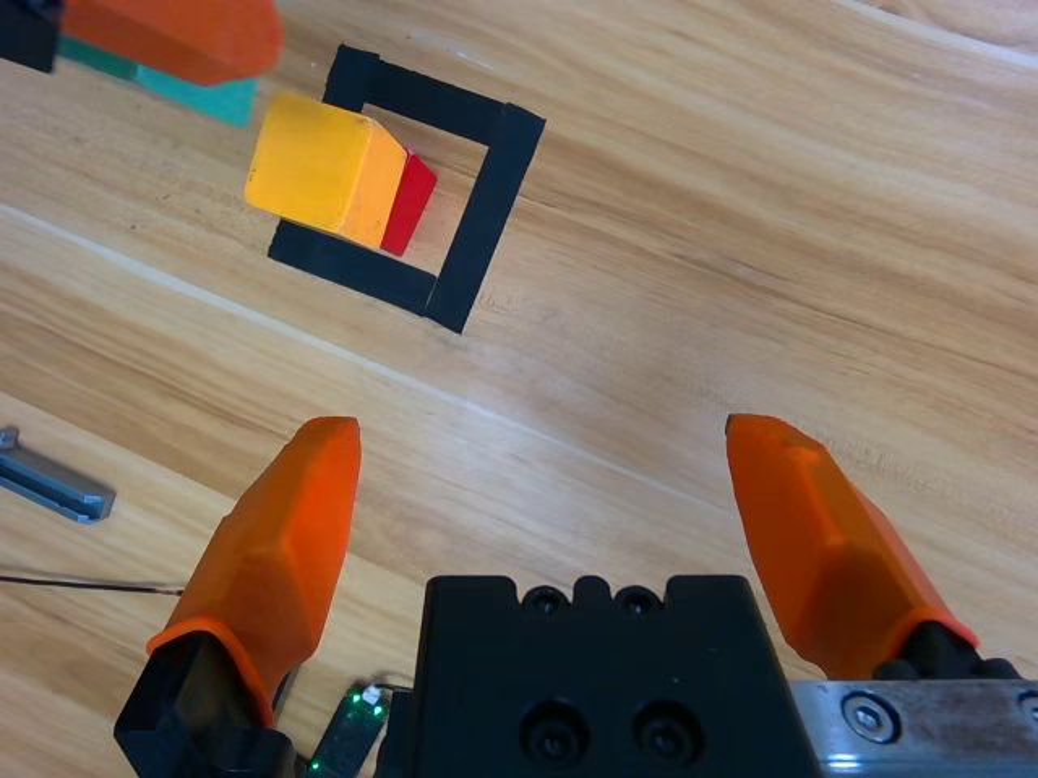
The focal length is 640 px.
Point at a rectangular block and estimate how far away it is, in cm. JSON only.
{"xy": [419, 179], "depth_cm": 26.4}
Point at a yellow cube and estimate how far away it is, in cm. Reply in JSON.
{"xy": [326, 170], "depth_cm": 21.4}
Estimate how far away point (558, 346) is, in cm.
28.9
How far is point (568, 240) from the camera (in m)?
0.284
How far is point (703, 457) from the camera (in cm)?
28.5
